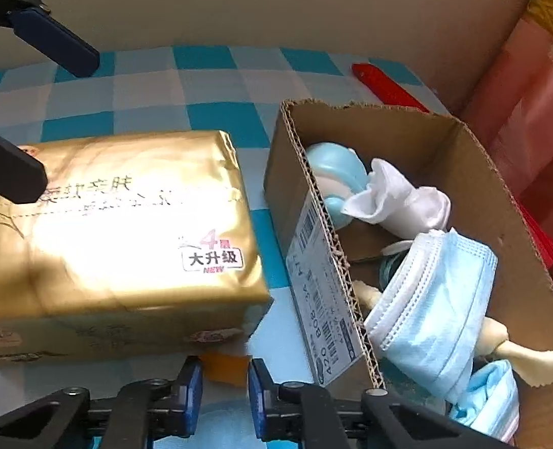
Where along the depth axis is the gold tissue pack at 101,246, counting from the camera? roughly 13.1 cm
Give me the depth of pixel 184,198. roughly 15.4 cm
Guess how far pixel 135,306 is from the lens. roughly 12.4 cm
